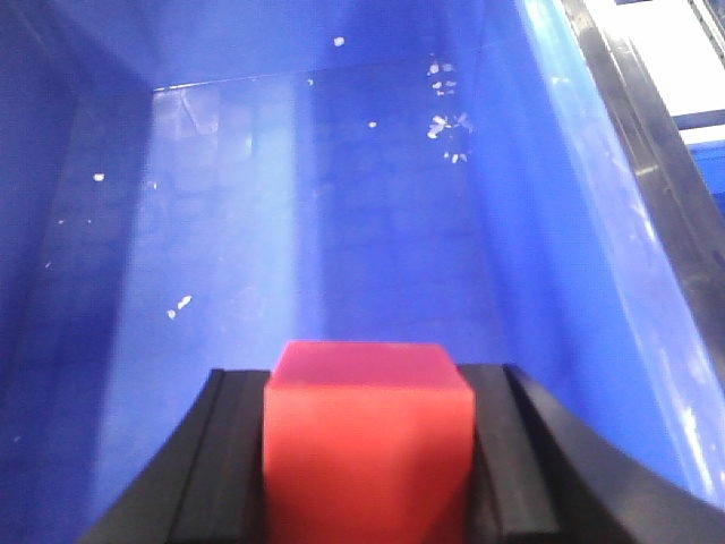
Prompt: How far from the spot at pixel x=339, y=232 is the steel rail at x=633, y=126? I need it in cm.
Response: About 23.5 cm.

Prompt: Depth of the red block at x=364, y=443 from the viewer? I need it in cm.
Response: About 8.8 cm.

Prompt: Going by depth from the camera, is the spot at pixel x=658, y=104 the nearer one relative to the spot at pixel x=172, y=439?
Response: No.

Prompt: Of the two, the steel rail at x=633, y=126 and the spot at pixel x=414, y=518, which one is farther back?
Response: The steel rail at x=633, y=126.

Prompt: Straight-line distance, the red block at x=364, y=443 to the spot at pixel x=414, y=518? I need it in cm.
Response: About 1.5 cm.

